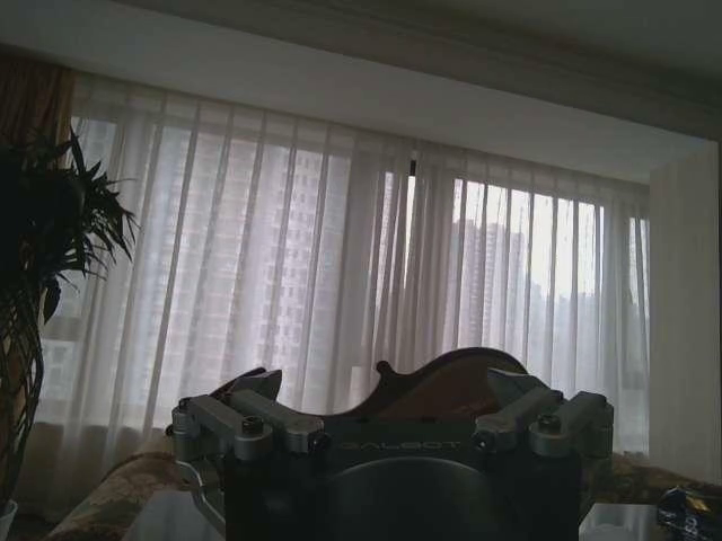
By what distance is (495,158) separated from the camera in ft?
9.894

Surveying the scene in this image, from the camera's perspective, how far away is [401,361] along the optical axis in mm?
2683

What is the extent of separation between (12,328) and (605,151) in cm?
296.9

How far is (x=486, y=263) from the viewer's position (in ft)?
9.551

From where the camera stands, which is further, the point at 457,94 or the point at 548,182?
the point at 548,182

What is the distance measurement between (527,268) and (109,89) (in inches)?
107.99

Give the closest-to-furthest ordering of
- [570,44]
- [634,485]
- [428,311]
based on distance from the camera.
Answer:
1. [634,485]
2. [570,44]
3. [428,311]

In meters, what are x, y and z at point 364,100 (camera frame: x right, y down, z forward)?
(0.008, -0.893, 2.265)

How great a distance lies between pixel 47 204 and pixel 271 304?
1210mm

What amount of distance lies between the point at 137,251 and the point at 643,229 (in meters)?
3.385

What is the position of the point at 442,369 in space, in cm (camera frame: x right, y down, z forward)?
(37.4, 44.2, 209.6)

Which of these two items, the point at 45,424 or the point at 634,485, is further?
the point at 45,424

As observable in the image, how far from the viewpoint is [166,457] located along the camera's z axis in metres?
1.476

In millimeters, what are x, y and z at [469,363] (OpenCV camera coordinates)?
(505, 418, 2107)

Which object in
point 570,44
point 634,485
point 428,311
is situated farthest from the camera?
point 428,311

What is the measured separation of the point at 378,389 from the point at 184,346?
111.2 cm

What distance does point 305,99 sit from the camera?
2.334 m

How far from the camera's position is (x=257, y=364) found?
2481 mm

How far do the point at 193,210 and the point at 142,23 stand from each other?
3.183 feet

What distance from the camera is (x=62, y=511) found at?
220.1 cm

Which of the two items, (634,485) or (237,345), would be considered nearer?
(634,485)

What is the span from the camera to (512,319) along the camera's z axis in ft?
9.515

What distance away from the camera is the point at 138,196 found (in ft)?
8.062
